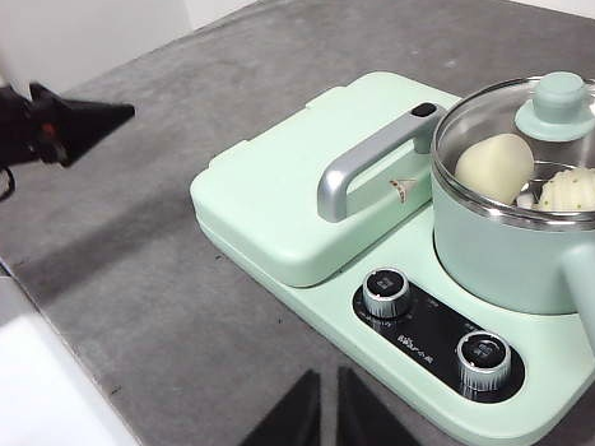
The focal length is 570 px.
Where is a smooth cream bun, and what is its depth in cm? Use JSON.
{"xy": [494, 167], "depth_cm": 41.4}
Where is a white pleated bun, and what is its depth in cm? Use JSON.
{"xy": [577, 190], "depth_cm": 38.0}
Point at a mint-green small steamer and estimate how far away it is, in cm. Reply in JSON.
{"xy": [542, 254], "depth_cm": 35.5}
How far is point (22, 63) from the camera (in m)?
1.44
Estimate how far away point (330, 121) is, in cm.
54.4
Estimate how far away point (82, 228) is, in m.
0.63
